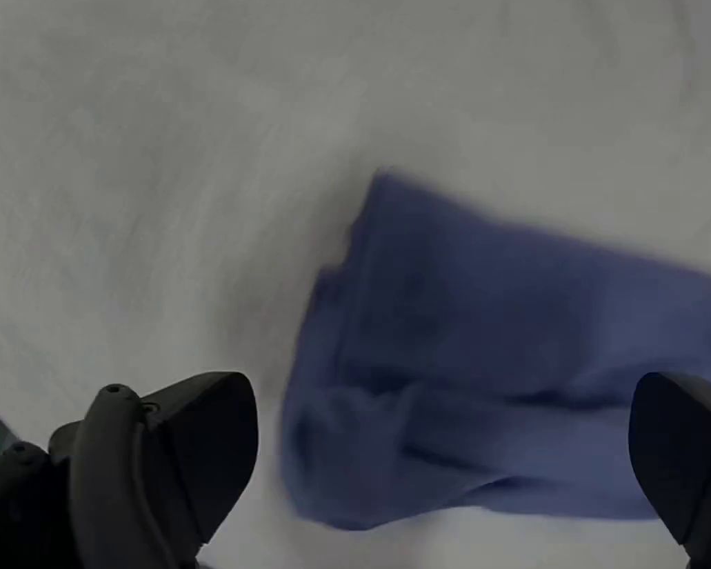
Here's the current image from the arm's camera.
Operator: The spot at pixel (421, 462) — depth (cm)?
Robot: 15.2 cm
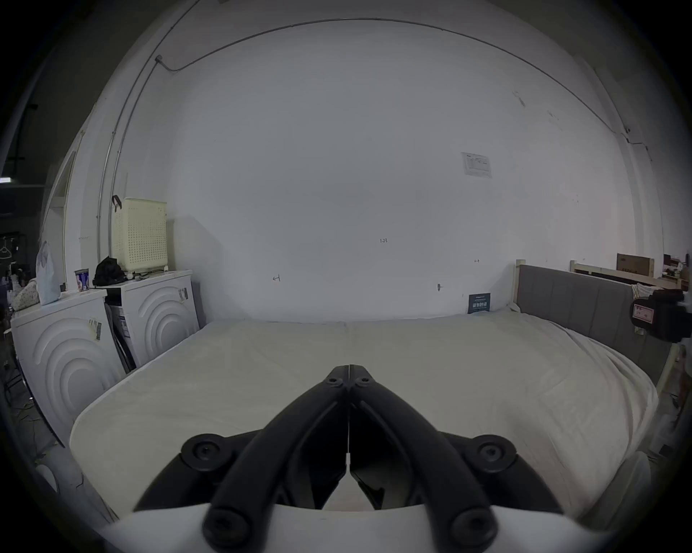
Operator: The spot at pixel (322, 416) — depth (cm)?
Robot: 6.8 cm
